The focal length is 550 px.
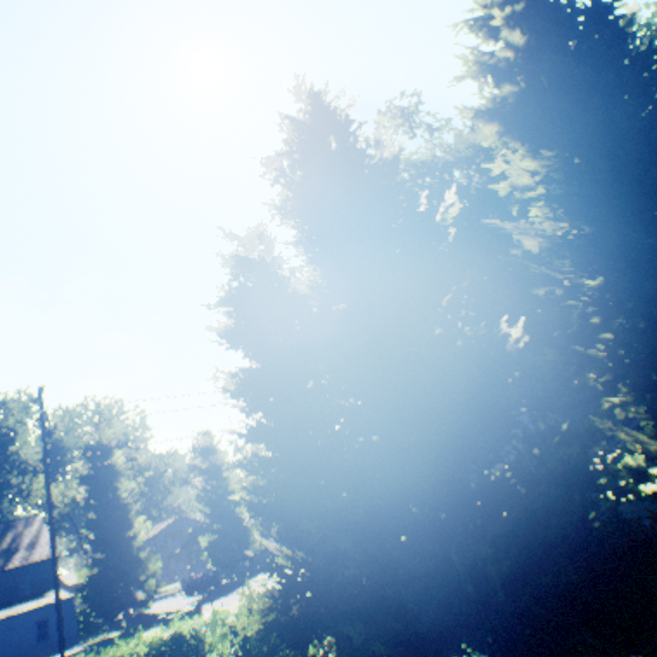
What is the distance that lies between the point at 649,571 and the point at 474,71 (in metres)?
7.73

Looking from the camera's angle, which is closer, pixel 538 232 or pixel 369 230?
pixel 538 232

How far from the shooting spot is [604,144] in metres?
7.85

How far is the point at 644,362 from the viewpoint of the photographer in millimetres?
7507

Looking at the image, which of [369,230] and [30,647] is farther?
[30,647]

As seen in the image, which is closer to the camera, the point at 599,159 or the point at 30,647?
the point at 599,159

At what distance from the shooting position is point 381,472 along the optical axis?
12026 millimetres

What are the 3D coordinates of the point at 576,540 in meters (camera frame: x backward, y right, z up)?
(-10.52, 4.14, -3.45)

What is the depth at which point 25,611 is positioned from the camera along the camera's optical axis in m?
45.5

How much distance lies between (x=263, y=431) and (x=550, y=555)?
7051mm

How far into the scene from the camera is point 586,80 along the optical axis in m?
8.27

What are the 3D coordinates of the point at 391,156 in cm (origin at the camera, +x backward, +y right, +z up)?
(-1310, 150, 423)

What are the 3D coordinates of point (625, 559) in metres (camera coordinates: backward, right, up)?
(-10.25, 4.77, -3.62)

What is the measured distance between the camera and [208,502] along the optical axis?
64.2 meters

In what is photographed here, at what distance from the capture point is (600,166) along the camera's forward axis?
7839 mm

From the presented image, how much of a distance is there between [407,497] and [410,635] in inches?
89.6

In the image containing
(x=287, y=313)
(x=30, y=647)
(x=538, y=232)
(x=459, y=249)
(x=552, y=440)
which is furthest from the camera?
(x=30, y=647)

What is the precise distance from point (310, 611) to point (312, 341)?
5.80 meters

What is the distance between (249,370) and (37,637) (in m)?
44.1

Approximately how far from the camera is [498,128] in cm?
976

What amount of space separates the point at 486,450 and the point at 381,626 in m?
3.73

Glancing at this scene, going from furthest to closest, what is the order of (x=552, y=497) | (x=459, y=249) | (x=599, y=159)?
(x=459, y=249) → (x=552, y=497) → (x=599, y=159)

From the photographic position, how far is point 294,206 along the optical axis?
12893mm
